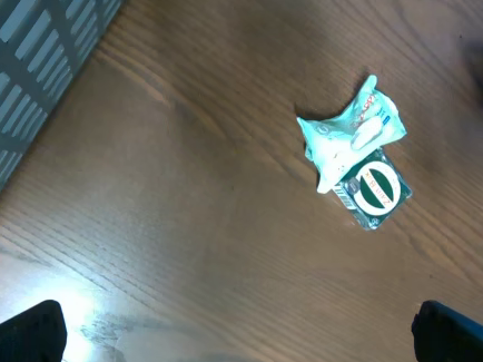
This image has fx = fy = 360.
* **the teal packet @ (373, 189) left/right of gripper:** right
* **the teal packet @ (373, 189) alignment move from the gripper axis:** right by 5.6 in, down by 3.5 in
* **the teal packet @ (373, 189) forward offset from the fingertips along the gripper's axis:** 10.6 in
